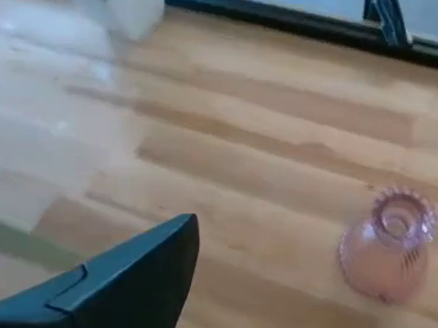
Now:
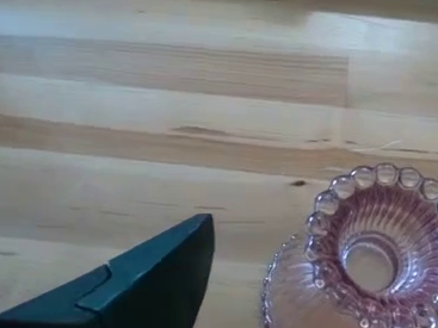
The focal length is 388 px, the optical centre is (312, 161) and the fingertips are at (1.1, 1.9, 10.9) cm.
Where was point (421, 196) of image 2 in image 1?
[420, 201]
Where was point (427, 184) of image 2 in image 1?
[425, 195]
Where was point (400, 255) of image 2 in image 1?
[409, 224]
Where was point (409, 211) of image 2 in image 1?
[414, 206]
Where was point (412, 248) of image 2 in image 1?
[414, 222]
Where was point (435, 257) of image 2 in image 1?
[421, 225]
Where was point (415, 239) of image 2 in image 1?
[416, 218]
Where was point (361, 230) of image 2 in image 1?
[395, 210]
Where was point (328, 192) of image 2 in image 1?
[382, 193]
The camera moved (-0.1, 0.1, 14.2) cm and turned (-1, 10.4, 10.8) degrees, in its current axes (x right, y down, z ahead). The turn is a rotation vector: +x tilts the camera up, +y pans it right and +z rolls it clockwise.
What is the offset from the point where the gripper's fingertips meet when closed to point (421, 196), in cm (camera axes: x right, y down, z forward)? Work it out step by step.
Match in image 1: (420, 201)
Lens distortion: small
Without the rotation = (420, 201) rotated by (1, -10.4, -10.8) degrees = (352, 179)
Disparity in x = 352 - 421 = -69 px
Pixels from centre = 352 - 312 = 40 px
Depth = (focal length · move right - pixels from centre · move ahead) / disparity = (388 · (-0.1) - 40 · 14.2) / (-69) = (-38.8 - 568) / (-69) = -606.8 / (-69) = 8.8 cm
Right of the camera = (x - centre x) · depth / focal length = (421 - 312) · 8.8 / 388 = 2.5 cm
Down from the camera = (y - centre y) · depth / focal length = (196 - 161) · 8.8 / 388 = 0.8 cm
From the fingertips = (right, down, depth) - fingertips = (2.5, 0.8, 8.8) - (1.1, 1.9, 10.9) = (1.4, -1.1, -2.1) cm
Between the fingers? maybe
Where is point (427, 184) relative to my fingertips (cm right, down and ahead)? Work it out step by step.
Match in image 1: (425, 195)
Lens distortion: small
Without the rotation = (425, 195) rotated by (1, -10.4, -10.8) degrees = (356, 173)
Disparity in x = 356 - 427 = -71 px
Pixels from centre = 356 - 312 = 44 px
Depth = (focal length · move right - pixels from centre · move ahead) / disparity = (388 · (-0.1) - 44 · 14.2) / (-71) = (-38.8 - 624.8) / (-71) = -663.6 / (-71) = 9.3 cm
Right of the camera = (x - centre x) · depth / focal length = (427 - 312) · 9.3 / 388 = 2.8 cm
Down from the camera = (y - centre y) · depth / focal length = (184 - 161) · 9.3 / 388 = 0.6 cm
From the fingertips = (right, down, depth) - fingertips = (2.8, 0.6, 9.3) - (1.1, 1.9, 10.9) = (1.7, -1.3, -1.6) cm
Between the fingers? maybe
